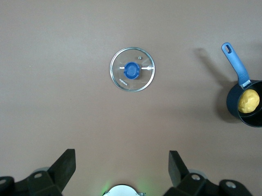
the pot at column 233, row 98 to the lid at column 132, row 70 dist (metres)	0.381
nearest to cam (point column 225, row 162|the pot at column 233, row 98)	pot at column 233, row 98
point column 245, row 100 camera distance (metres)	0.565
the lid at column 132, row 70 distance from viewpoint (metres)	0.557
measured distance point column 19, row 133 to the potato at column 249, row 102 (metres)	0.929
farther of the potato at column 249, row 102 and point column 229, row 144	point column 229, row 144
